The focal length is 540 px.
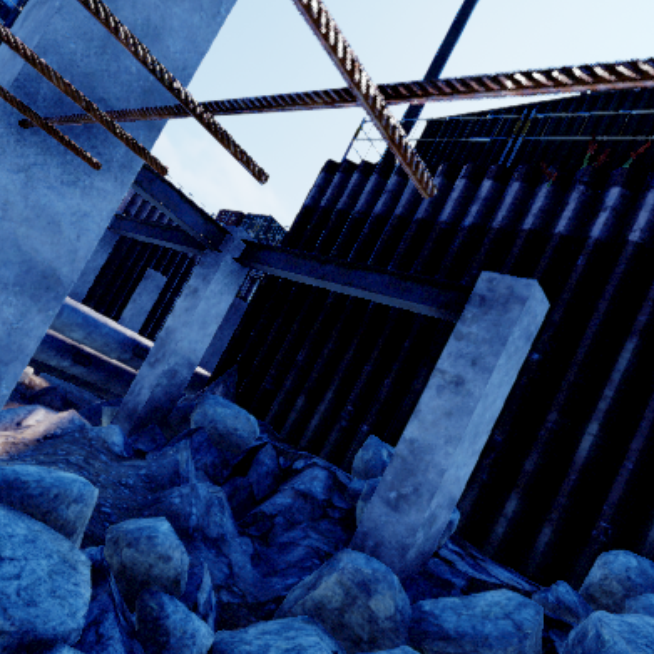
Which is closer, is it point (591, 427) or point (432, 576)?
point (432, 576)

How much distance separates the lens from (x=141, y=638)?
10.7 feet

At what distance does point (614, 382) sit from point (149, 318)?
66.0 ft

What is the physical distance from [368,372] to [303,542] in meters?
4.12

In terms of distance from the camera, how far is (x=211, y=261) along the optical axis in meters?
9.21

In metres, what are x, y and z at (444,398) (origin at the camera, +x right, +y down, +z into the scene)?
(1.22, 0.78, 5.97)

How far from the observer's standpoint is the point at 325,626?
444 cm

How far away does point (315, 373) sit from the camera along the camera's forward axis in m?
10.1

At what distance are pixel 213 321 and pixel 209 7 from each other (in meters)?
7.06

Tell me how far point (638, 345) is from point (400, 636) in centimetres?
530

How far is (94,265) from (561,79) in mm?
13138

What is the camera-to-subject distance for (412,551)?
553 centimetres

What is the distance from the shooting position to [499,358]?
586 cm

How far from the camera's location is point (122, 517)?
199 inches

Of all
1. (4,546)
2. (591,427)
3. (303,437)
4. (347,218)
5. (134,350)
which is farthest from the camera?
(347,218)

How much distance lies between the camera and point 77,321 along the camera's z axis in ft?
30.6

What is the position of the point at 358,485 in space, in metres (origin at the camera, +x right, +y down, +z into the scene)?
(0.39, 2.16, 7.32)

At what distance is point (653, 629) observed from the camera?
4.26 metres

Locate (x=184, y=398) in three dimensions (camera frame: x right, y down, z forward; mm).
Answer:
(-3240, 1629, 11698)

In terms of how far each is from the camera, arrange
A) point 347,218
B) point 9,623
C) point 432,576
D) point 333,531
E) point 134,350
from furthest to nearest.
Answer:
point 347,218 > point 134,350 > point 333,531 > point 432,576 > point 9,623

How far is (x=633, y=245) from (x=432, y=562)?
5.36 m
